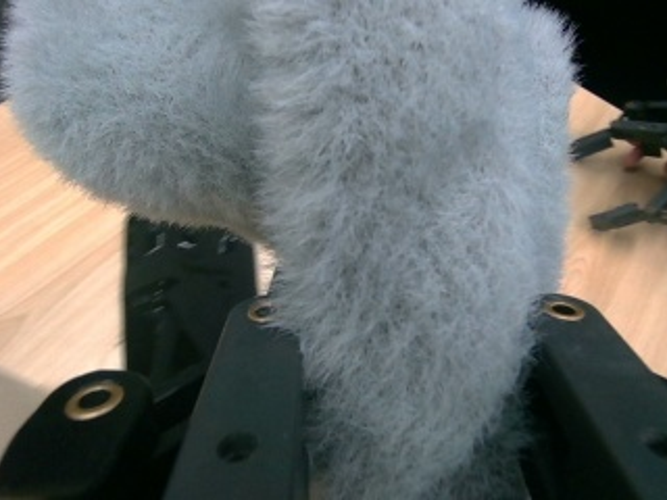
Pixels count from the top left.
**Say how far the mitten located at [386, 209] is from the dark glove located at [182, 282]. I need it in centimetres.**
29.1 cm

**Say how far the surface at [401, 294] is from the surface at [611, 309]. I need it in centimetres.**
37.9 cm

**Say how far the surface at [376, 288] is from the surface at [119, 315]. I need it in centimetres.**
31.0 cm

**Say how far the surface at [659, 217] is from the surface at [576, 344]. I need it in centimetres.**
38.3 cm

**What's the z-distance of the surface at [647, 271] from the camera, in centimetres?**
39.1 cm

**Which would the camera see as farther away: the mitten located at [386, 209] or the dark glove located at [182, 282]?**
the dark glove

